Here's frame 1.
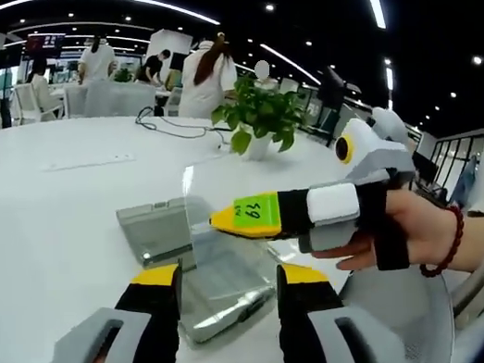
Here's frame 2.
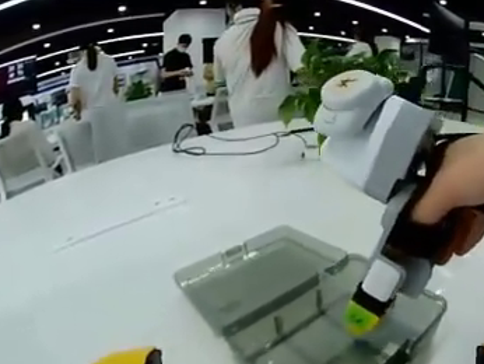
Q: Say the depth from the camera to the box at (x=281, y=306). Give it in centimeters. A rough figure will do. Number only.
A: 24
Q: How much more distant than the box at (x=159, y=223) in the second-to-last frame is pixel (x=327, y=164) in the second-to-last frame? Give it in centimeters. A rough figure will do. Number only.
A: 81
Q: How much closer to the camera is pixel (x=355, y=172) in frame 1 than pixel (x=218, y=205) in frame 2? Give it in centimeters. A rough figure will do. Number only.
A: 40
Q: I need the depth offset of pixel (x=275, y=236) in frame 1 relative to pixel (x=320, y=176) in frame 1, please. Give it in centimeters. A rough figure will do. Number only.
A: -69
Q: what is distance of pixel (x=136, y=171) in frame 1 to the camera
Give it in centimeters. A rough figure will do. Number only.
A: 44
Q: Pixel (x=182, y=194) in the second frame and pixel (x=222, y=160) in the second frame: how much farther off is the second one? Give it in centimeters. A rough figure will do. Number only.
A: 20
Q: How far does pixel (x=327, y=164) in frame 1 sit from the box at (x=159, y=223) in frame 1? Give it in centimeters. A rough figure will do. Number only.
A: 104
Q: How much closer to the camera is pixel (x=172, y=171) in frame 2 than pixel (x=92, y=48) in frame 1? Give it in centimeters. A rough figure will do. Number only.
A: 47
